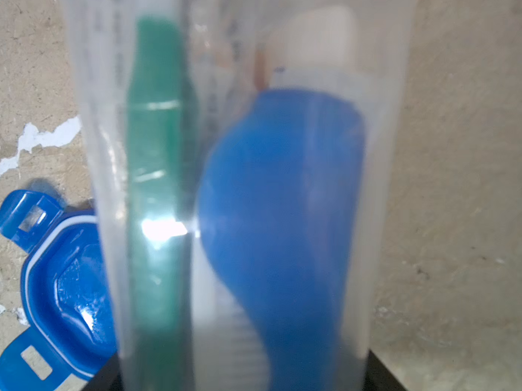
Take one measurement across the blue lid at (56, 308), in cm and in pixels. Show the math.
Actual size ≈ 9.4 cm
Endpoints: (56, 202), (56, 387)
Size in pixels = 387 - 202 = 185 px
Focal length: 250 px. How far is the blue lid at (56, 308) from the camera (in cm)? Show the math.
Distance = focal length × actual size / size in pixels = 250 × 9.4 / 185 = 12.7 cm
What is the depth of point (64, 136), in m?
0.130
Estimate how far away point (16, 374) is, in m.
0.129
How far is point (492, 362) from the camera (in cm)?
10.8
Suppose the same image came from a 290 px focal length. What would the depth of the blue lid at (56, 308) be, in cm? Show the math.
Distance = focal length × actual size / size in pixels = 290 × 9.4 / 185 = 14.7 cm
